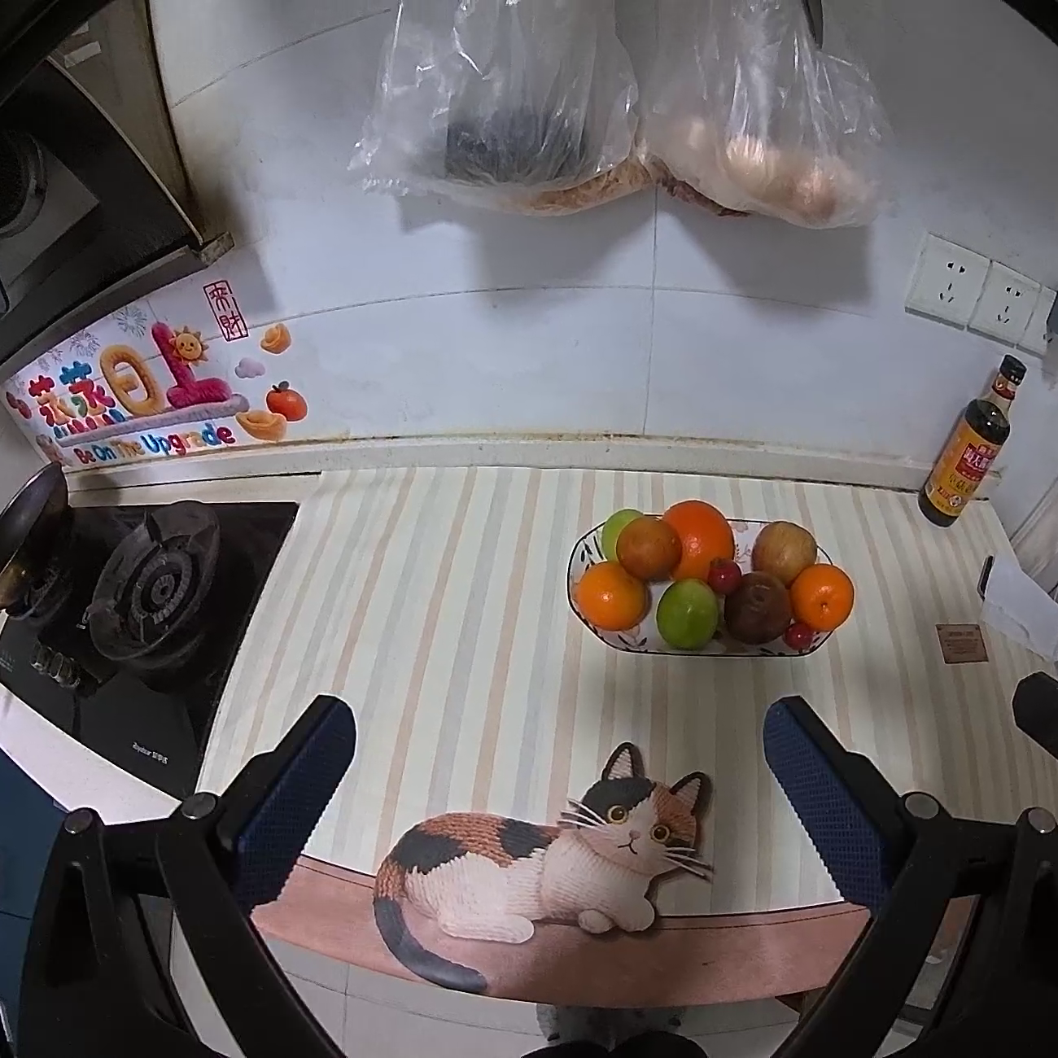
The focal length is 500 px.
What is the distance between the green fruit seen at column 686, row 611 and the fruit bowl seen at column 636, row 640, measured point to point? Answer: roughly 6.1 cm
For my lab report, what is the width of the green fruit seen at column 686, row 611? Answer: Best guess: 5.5 cm.
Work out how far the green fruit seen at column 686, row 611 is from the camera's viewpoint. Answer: I'd say 41.3 cm.
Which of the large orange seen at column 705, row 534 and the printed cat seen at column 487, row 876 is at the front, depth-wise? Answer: The printed cat, I think.
